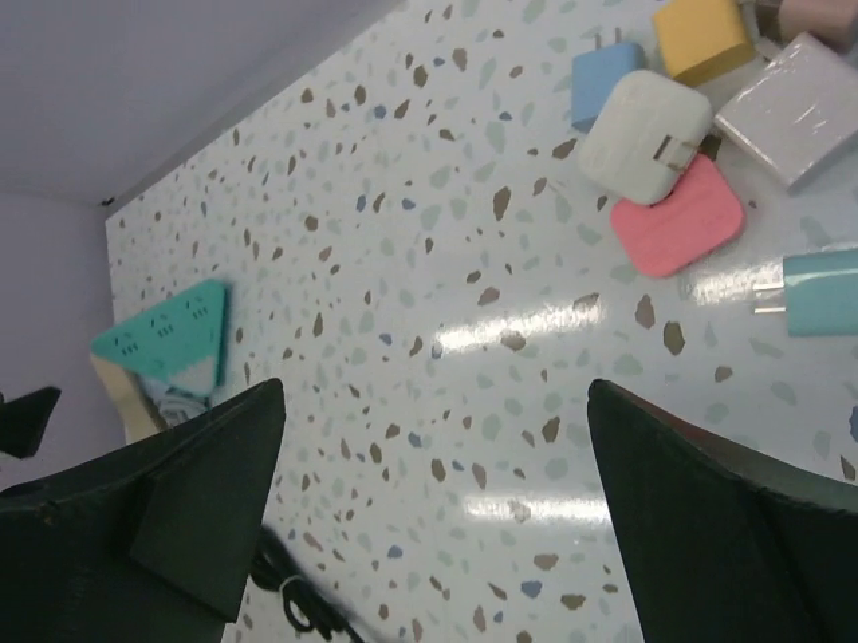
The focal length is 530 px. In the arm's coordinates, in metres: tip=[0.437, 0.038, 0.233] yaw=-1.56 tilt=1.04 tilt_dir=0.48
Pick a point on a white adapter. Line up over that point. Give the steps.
White adapter: at (653, 121)
Going straight down, the gripper lands at: (661, 358)
Gap right in the picture ≈ 0.008 m
Gap up in the picture ≈ 0.134 m
Picture right, in the arm's axes = (cos(yaw), sin(yaw)) = (cos(-1.56), sin(-1.56)) = (0.011, -1.000)
Picture up, in the arm's axes = (-sin(yaw), cos(yaw)) = (1.000, 0.011)
Move = gap right × picture right + gap up × picture up = 0.008 × (0.011, -1.000) + 0.134 × (1.000, 0.011) = (0.134, -0.007) m
New position = tip + move = (0.437, 0.038) + (0.134, -0.007) = (0.571, 0.031) m
Length of the move = √(0.134² + (-0.007)²) = 0.134 m
Lined up already (within 0.02 m)? 0.134 ≥ 0.02, so no
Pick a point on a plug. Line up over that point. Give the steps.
Plug: at (599, 67)
Going straight down, the gripper lands at: (661, 358)
Gap right in the picture ≈ -0.026 m
Gap up in the picture ≈ 0.178 m
Picture right, in the arm's axes = (cos(yaw), sin(yaw)) = (cos(-1.56), sin(-1.56)) = (0.011, -1.000)
Picture up, in the arm's axes = (-sin(yaw), cos(yaw)) = (1.000, 0.011)
Move = gap right × picture right + gap up × picture up = -0.026 × (0.011, -1.000) + 0.178 × (1.000, 0.011) = (0.178, 0.028) m
New position = tip + move = (0.437, 0.038) + (0.178, 0.028) = (0.615, 0.066) m
Length of the move = √(0.178² + 0.028²) = 0.180 m
Lined up already (within 0.02 m)? 0.180 ≥ 0.02, so no
